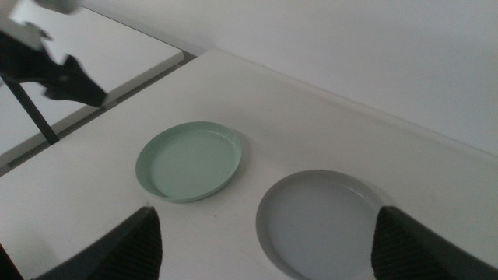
**What is the separation between the fingertips and the grey bowl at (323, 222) (cm)?**
~41.7 centimetres

